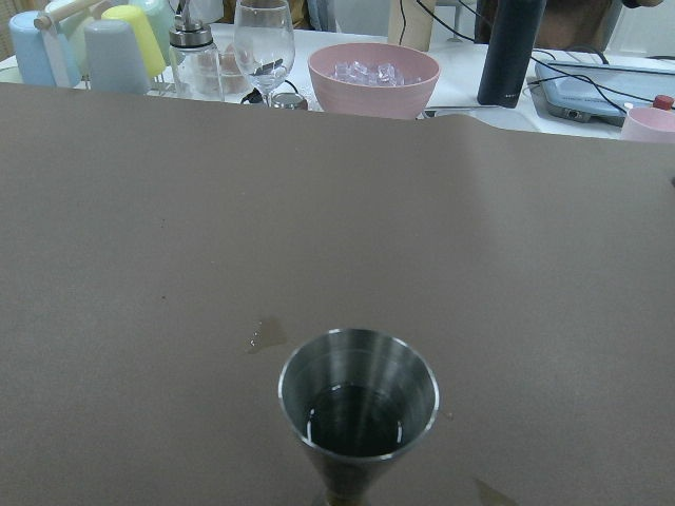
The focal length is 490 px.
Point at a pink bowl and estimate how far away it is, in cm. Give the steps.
Location: (402, 102)
Edges: (310, 73), (435, 85)
Size in the image = √((435 - 310)² + (85 - 73)²) = 126 px
Actual size ≈ 17.4 cm
Distance from the camera = focal length × actual size / size in the image = 490 × 17.4 / 126 = 67.7 cm
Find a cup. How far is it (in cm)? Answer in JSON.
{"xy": [645, 123], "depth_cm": 67.4}
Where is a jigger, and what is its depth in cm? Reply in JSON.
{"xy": [357, 390], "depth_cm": 17.2}
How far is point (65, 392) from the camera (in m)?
0.27
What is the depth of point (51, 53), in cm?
60.6
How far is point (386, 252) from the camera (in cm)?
37.7
